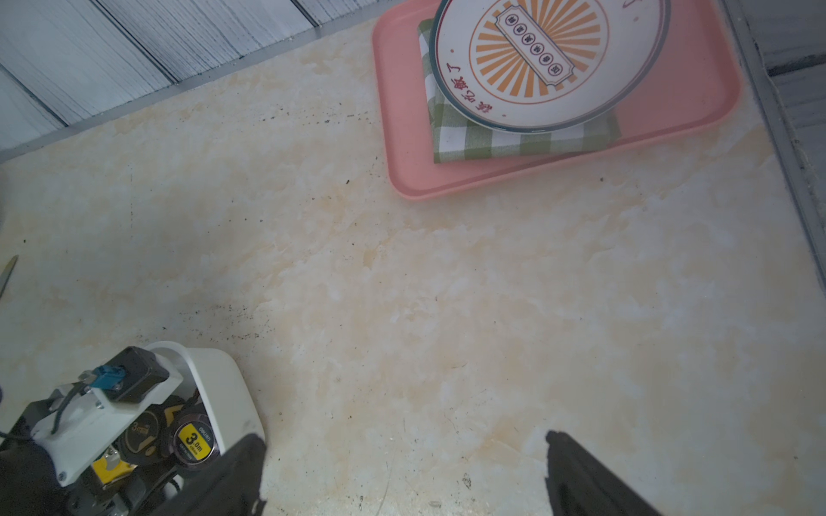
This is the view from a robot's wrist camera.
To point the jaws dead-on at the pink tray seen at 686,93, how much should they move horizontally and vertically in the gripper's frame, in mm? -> It's 239 millimeters to the right and 107 millimeters up.
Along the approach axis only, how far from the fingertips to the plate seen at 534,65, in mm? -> Close to 242 millimeters.
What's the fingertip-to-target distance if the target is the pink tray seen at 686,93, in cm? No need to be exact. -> Around 35 centimeters, I'd say.
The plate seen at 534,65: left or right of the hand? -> Going by the photo, right.
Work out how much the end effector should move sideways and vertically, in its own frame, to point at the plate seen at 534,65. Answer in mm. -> To center the plate seen at 534,65 on the tool axis, the gripper moves 110 millimeters to the right and 128 millimeters up.
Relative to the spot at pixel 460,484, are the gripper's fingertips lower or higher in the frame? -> The gripper's fingertips are higher in the frame.
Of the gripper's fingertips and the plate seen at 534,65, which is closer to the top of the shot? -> The plate seen at 534,65 is nearer the top of the shot than the gripper's fingertips.
